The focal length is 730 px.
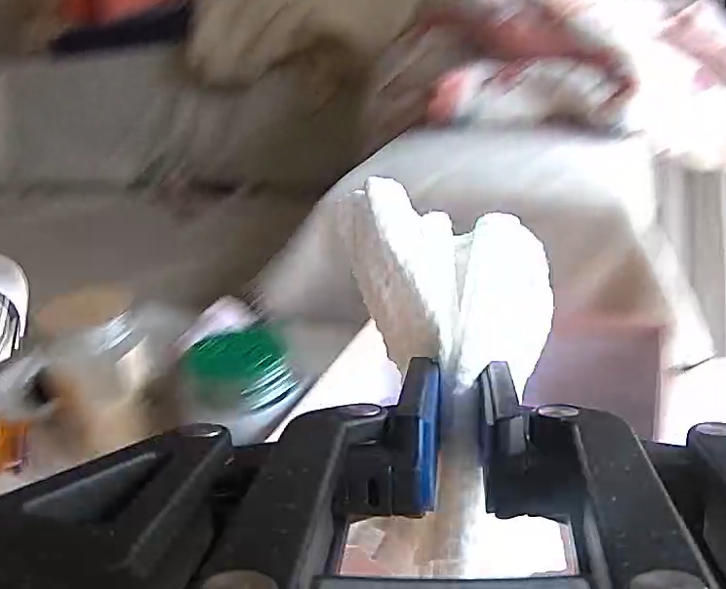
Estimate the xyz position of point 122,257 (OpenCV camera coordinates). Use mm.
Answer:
(-344, -45, 1005)

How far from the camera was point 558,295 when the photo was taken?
0.521 meters

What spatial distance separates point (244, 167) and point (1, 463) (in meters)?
0.866

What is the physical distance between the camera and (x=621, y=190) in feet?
1.652

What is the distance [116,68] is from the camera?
1.307m

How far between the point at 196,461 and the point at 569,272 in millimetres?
461

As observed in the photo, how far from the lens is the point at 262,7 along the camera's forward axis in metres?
1.102

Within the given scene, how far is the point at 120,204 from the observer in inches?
48.54

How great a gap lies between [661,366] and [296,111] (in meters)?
0.888

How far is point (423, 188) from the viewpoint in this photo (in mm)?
548

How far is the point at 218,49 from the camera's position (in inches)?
45.30

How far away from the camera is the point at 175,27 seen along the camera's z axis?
4.056 ft

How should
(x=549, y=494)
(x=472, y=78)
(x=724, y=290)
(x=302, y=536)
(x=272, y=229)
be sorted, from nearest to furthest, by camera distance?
1. (x=302, y=536)
2. (x=549, y=494)
3. (x=472, y=78)
4. (x=724, y=290)
5. (x=272, y=229)

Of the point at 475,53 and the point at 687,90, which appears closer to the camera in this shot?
the point at 687,90

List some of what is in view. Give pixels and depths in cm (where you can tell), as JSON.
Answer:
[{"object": "sofa", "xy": [55, 122], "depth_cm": 140.2}, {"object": "beige blanket", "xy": [289, 24], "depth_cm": 109.1}, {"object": "green-lidded container", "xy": [235, 366], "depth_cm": 42.6}, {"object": "white knitted cloth", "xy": [445, 278]}, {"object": "red-and-white patterned cloth", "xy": [591, 63], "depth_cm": 62.7}]

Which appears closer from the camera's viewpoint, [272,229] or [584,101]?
[584,101]

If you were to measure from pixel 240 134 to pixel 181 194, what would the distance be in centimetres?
15.0

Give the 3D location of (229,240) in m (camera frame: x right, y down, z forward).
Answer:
(-0.188, -0.073, 1.017)
